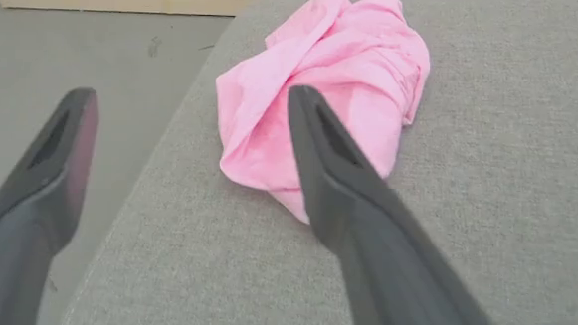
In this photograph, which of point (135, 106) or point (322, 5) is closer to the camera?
point (322, 5)

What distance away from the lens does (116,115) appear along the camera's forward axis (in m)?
0.976

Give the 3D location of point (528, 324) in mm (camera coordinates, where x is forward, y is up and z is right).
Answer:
(292, -79, 117)

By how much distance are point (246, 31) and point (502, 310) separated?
350 mm

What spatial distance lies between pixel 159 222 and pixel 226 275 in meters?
0.070

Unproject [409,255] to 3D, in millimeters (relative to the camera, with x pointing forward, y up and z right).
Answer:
(77, -12, 16)

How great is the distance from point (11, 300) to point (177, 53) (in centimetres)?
110.3

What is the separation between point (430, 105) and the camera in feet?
1.294

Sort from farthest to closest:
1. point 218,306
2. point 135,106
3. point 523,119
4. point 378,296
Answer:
point 135,106
point 523,119
point 218,306
point 378,296

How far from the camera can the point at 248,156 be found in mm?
356

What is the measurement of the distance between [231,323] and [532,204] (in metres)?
0.192

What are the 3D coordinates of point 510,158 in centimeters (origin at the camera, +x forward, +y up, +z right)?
(35.5, 0.5, 14.0)

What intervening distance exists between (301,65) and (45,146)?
0.985 ft

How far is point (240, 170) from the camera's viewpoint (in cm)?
35.1

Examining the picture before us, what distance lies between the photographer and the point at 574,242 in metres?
0.316

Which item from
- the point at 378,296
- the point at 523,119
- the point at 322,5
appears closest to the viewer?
the point at 378,296

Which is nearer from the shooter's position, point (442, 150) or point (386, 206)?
point (386, 206)

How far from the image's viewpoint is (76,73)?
42.75 inches

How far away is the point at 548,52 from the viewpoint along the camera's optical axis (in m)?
0.424

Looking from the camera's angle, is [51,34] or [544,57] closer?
[544,57]

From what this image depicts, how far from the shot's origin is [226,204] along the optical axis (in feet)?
1.173

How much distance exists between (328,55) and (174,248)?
17.9 cm

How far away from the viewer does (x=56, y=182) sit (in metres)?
0.076
